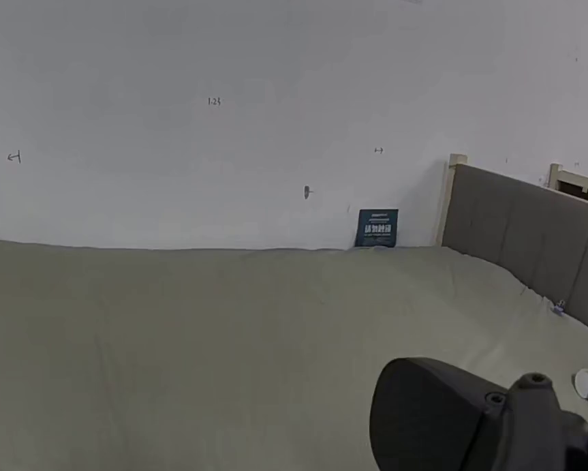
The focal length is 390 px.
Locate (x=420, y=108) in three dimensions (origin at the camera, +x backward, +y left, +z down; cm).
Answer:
(-141.5, -50.8, -45.3)

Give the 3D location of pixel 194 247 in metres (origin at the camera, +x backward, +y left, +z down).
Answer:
(-1.256, 0.325, 0.041)

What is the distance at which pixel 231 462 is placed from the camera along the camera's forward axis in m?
0.477

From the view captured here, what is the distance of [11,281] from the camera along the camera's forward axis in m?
0.758

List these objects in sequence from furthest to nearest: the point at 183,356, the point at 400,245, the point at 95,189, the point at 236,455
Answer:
the point at 400,245
the point at 95,189
the point at 183,356
the point at 236,455

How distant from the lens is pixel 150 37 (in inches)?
39.33

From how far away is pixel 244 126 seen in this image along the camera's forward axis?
1199mm

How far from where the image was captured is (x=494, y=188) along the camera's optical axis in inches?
49.22

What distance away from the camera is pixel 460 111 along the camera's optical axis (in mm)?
1489

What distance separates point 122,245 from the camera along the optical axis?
1.179m

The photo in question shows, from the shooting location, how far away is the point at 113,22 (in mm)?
943

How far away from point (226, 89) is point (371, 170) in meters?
0.604

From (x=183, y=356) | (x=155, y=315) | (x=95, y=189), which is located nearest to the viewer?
(x=183, y=356)

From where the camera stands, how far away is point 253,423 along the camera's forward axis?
1.823 feet

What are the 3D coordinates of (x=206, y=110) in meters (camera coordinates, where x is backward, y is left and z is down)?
(-1.137, 0.262, -0.387)

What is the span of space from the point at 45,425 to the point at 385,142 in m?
1.330

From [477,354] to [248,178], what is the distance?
2.802ft

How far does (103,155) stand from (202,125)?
327mm

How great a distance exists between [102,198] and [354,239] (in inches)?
36.16

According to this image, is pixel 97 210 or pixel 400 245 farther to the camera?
pixel 400 245

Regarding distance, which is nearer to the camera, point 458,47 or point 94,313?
point 94,313

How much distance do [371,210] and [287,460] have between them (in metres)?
1.084
